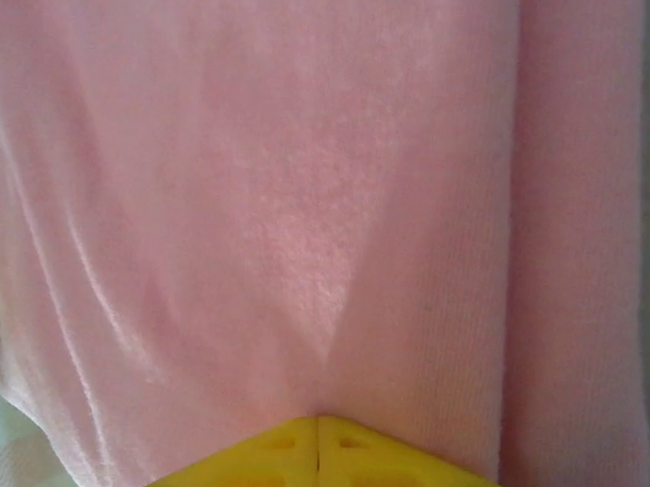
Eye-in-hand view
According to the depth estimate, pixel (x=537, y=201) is 73 mm from the camera.
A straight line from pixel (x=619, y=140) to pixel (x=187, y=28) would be 90 mm long.
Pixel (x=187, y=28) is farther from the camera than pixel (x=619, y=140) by 42 mm.
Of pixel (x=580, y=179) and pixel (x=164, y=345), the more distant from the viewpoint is pixel (x=164, y=345).
